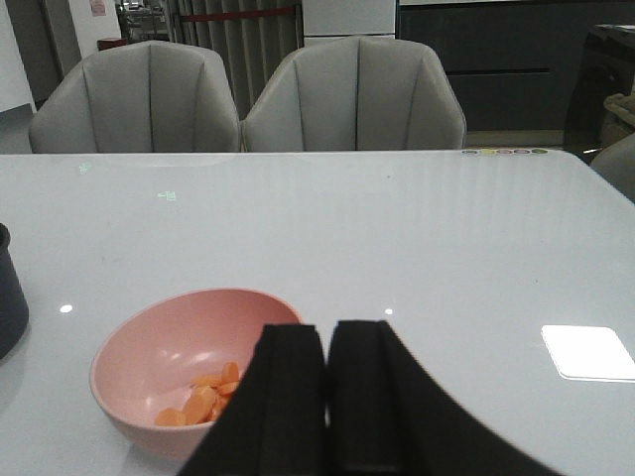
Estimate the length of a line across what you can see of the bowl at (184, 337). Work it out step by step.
True size ≈ 13.3 cm
Edge pixels: (120, 430), (238, 289)
Size in the image = √((238 - 120)² + (430 - 289)²) = 184 px
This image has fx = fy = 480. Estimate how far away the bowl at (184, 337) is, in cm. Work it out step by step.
Depth = focal length · true size / size in the image = 480 · 13.3 / 184 = 34.7 cm
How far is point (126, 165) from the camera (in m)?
0.856
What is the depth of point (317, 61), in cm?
108.9
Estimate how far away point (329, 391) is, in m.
0.092
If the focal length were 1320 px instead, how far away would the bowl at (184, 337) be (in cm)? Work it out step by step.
Depth = focal length · true size / size in the image = 1320 · 13.3 / 184 = 95.4 cm
